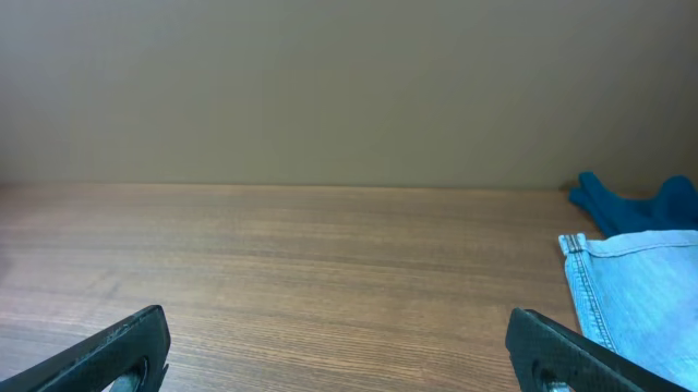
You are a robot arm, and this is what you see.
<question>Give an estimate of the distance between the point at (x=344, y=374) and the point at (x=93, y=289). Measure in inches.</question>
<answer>13.1 inches</answer>
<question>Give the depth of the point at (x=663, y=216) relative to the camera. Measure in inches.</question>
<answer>17.2 inches</answer>
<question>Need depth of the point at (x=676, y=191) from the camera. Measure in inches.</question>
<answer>18.2 inches</answer>
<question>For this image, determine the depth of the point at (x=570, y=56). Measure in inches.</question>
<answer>18.9 inches</answer>
